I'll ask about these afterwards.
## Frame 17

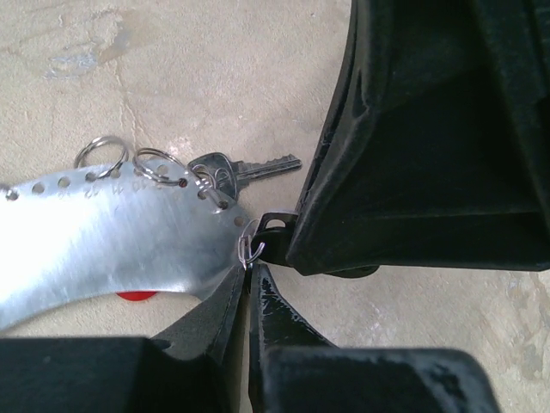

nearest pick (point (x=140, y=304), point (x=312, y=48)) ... point (x=140, y=304)
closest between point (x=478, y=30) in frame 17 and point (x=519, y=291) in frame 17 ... point (x=478, y=30) in frame 17
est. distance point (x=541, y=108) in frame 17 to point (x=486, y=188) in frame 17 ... 1 inch
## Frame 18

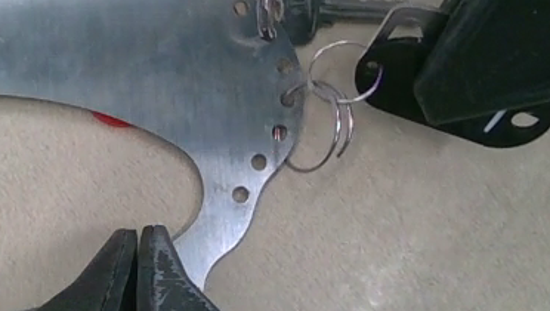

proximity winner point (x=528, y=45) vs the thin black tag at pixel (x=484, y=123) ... point (x=528, y=45)
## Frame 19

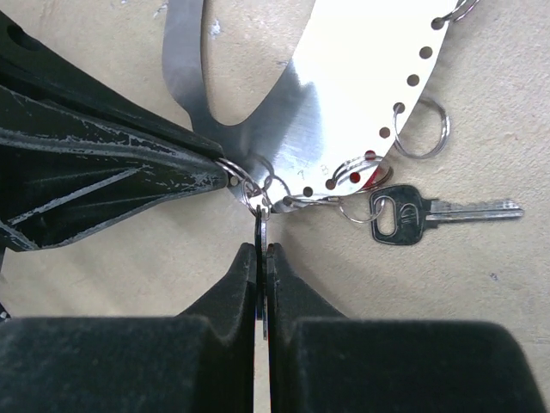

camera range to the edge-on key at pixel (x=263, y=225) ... 6 inches
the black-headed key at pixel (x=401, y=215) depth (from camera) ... 6 inches
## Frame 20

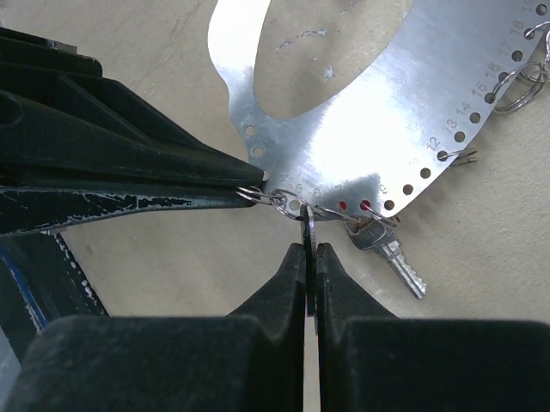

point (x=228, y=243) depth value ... 9 inches
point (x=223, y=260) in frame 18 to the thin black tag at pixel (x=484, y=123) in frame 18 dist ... 3 inches
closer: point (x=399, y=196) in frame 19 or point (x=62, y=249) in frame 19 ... point (x=399, y=196) in frame 19
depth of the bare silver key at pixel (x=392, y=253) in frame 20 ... 7 inches
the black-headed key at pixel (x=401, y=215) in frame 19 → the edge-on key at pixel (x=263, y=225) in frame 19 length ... 2 inches
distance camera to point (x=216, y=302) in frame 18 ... 6 inches
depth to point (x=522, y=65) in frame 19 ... 5 inches
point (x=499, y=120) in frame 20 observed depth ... 6 inches
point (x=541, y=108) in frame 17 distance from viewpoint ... 2 inches
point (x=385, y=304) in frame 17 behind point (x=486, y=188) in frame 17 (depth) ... 3 inches
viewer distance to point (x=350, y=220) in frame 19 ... 6 inches
